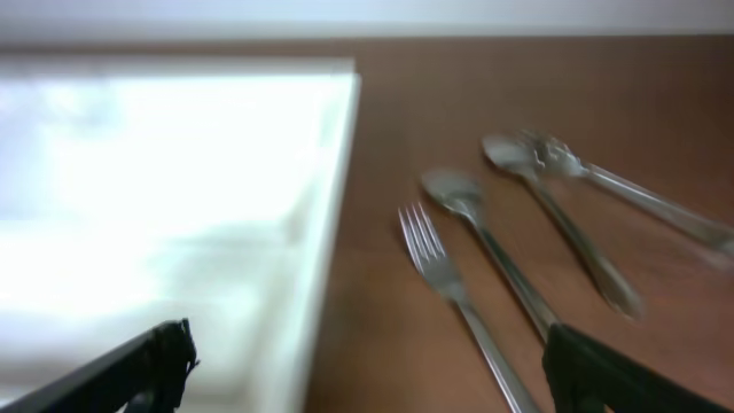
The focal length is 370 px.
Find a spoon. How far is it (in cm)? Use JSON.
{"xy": [513, 155], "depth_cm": 35.9}
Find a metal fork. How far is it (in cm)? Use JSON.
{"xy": [437, 269], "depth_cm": 27.5}
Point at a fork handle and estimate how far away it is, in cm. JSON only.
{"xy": [490, 351], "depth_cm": 23.1}
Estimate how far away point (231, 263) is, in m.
0.288
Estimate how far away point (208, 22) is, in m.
0.573
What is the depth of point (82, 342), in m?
0.250
